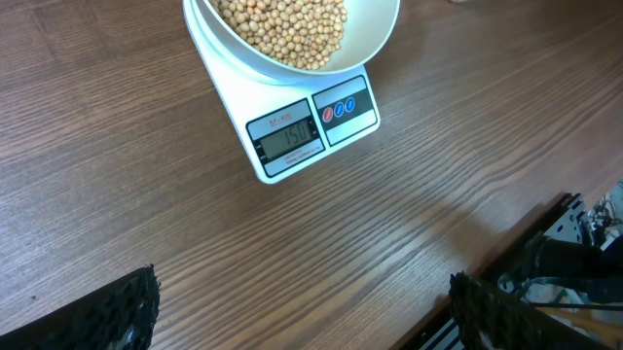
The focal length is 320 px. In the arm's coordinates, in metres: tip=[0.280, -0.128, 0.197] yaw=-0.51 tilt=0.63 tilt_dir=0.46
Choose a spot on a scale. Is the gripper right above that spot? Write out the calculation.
Scale: pixel (299, 118)
Where the gripper would land: (222, 221)
Offset right in the image ≈ 0.066 m
Offset up in the image ≈ 0.099 m
Image right, in the arm's axes = (cos(yaw), sin(yaw)) = (cos(-0.51), sin(-0.51)) = (0.873, -0.488)
Image up, in the arm's axes = (-sin(yaw), cos(yaw)) = (0.488, 0.873)
Move = offset right × image right + offset up × image up = 0.066 × (0.873, -0.488) + 0.099 × (0.488, 0.873) = (0.106, 0.054) m
Goal = tip + move = (0.280, -0.128) + (0.106, 0.054) = (0.386, -0.074) m
Length of the move = √(0.106² + 0.054²) = 0.119 m
Lined up (within 0.02 m)? 0.119 ≥ 0.02, so no
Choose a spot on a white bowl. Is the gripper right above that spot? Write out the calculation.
White bowl: pixel (373, 14)
Where the gripper would land: (222, 221)
Offset right in the image ≈ 0.111 m
Offset up in the image ≈ 0.182 m
Image right, in the arm's axes = (cos(yaw), sin(yaw)) = (cos(-0.51), sin(-0.51)) = (0.873, -0.488)
Image up, in the arm's axes = (-sin(yaw), cos(yaw)) = (0.488, 0.873)
Move = offset right × image right + offset up × image up = 0.111 × (0.873, -0.488) + 0.182 × (0.488, 0.873) = (0.186, 0.105) m
Goal = tip + move = (0.280, -0.128) + (0.186, 0.105) = (0.466, -0.023) m
Length of the move = √(0.186² + 0.105²) = 0.214 m
Lined up (within 0.02 m)? 0.214 ≥ 0.02, so no
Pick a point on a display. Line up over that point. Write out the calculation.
Display: pixel (284, 141)
Where the gripper would land: (222, 221)
Offset right in the image ≈ 0.052 m
Offset up in the image ≈ 0.075 m
Image right, in the arm's axes = (cos(yaw), sin(yaw)) = (cos(-0.51), sin(-0.51)) = (0.873, -0.488)
Image up, in the arm's axes = (-sin(yaw), cos(yaw)) = (0.488, 0.873)
Move = offset right × image right + offset up × image up = 0.052 × (0.873, -0.488) + 0.075 × (0.488, 0.873) = (0.082, 0.040) m
Goal = tip + move = (0.280, -0.128) + (0.082, 0.040) = (0.362, -0.088) m
Length of the move = √(0.082² + 0.040²) = 0.091 m
Lined up before moving (within 0.02 m)? 0.091 ≥ 0.02, so no
